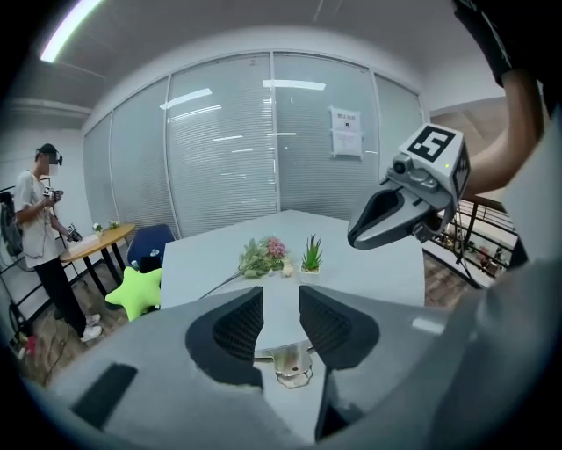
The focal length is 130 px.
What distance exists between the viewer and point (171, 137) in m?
0.92

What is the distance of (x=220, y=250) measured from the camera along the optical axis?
0.55 meters

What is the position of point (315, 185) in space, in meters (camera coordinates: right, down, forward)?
(0.319, -0.348, 1.189)

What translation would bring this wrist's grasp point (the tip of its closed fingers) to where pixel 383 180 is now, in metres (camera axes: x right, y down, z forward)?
(0.149, -0.118, 0.061)

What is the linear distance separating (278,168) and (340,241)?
32.74 inches

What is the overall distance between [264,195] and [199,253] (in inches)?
31.03

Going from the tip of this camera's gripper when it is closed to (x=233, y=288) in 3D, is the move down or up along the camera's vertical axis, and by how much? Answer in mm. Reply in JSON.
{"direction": "down", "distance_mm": 135}

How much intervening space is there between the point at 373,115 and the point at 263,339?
184.2 centimetres

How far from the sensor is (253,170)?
1107 mm

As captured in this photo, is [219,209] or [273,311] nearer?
[273,311]

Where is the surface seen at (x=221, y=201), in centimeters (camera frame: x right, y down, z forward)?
(-55.2, -19.3, 116.6)

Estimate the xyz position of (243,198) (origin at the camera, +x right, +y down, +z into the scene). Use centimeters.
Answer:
(-34.2, -22.1, 117.4)

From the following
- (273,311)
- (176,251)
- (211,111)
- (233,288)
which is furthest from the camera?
(211,111)

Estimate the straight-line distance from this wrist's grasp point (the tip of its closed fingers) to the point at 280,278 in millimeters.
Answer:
297

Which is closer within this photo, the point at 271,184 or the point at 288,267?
the point at 288,267

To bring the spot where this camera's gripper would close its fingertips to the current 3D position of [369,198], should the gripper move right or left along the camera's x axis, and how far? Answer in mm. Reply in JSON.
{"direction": "right", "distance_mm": 120}

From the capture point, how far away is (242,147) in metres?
1.03

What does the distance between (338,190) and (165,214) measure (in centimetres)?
179.7

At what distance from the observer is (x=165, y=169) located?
3.272ft

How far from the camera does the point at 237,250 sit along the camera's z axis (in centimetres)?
54.7

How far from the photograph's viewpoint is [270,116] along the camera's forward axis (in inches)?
38.08

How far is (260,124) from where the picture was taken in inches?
38.70

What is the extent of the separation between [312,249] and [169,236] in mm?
943

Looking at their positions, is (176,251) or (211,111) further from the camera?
(211,111)

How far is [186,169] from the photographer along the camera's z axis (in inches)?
40.82

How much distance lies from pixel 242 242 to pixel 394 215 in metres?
0.60

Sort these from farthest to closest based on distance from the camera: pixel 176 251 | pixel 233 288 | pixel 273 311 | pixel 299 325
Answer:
pixel 176 251 > pixel 233 288 > pixel 273 311 > pixel 299 325
